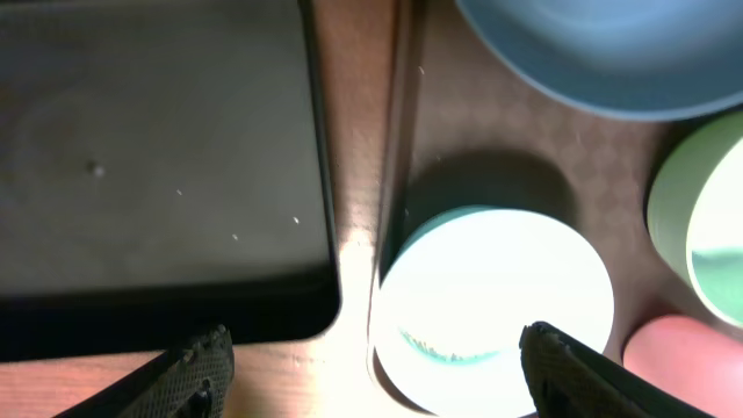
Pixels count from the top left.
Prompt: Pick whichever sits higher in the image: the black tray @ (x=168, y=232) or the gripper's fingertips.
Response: the black tray @ (x=168, y=232)

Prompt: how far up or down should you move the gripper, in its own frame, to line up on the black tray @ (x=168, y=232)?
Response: down: 1.4 inches

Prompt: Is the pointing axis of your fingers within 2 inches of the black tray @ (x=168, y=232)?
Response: no

